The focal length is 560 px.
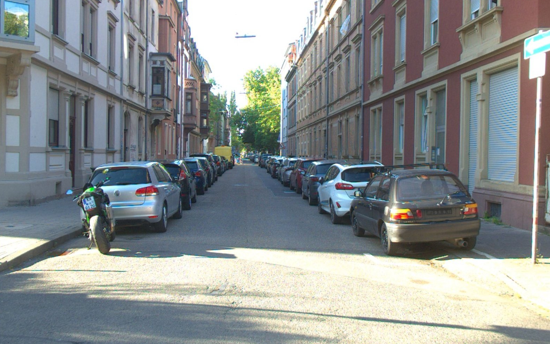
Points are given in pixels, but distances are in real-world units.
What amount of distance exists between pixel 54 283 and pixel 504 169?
1084 centimetres

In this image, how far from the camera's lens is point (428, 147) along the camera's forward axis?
61.3 ft

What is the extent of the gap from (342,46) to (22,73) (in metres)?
23.9

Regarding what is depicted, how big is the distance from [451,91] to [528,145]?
4817mm

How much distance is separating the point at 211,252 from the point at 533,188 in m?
7.12

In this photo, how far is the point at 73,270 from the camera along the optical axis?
799cm

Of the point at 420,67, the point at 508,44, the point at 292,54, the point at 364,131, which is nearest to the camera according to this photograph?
the point at 508,44

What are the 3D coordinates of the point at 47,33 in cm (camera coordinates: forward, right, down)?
(1654, -677, -393)

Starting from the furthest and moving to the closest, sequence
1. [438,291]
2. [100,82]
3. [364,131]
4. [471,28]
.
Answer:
[364,131] → [100,82] → [471,28] → [438,291]

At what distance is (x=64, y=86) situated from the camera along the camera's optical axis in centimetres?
1829

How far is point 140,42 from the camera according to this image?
31490 millimetres

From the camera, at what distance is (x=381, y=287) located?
732cm

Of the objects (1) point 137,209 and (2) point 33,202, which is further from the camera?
(2) point 33,202

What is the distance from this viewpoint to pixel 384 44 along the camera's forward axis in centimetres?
2481

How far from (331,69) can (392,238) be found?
31072 millimetres

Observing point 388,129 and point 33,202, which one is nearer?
point 33,202

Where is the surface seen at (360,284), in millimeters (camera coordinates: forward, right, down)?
(7278, 1084, 1367)

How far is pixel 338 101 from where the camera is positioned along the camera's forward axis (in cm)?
3641

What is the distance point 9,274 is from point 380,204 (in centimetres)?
597

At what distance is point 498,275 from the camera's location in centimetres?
797

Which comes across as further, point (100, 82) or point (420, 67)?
point (100, 82)

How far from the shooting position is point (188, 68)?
5774cm

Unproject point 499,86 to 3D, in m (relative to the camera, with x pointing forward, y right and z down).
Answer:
(14.11, 5.58, -2.03)
